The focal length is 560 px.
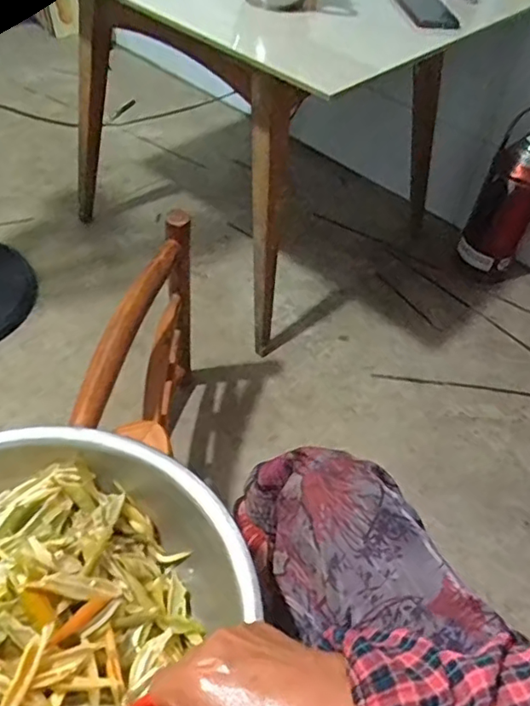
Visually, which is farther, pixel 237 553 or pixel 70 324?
pixel 70 324

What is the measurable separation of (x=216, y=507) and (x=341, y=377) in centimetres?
73.8

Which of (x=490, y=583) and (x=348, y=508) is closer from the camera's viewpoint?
(x=348, y=508)

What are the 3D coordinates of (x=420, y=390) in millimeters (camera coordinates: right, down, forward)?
(340, 83, 1204)

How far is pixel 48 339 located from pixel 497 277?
1.100 metres

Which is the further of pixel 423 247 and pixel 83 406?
pixel 423 247

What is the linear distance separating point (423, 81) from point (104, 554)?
3.926 ft

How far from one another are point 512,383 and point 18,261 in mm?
1196

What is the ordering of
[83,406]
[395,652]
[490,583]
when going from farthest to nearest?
[490,583] → [83,406] → [395,652]

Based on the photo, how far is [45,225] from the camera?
1523 millimetres

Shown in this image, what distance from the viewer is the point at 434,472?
42.59 inches

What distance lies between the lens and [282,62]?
1013mm

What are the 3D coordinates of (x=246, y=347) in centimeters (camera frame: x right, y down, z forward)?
(-3.8, -1.0, 125.7)

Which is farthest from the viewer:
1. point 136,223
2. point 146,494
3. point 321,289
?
point 136,223

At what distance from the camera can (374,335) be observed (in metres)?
1.319

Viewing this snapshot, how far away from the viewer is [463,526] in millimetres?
1009

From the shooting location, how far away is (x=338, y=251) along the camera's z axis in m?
1.422

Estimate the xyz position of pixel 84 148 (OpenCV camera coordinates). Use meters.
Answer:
(-0.425, -0.485, 1.386)

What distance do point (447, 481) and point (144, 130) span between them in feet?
4.969

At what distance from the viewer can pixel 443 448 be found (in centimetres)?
111.8

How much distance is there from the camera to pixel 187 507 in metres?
0.525

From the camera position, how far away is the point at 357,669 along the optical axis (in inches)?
12.36

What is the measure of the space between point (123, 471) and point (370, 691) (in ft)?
1.027
